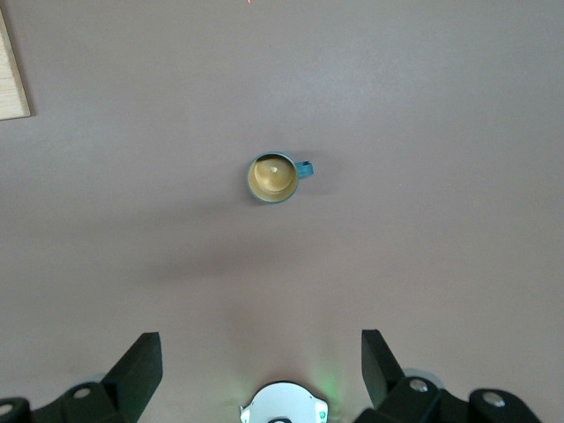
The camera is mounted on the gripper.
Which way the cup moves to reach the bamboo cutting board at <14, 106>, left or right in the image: left.
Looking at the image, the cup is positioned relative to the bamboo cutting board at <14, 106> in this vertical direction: down.
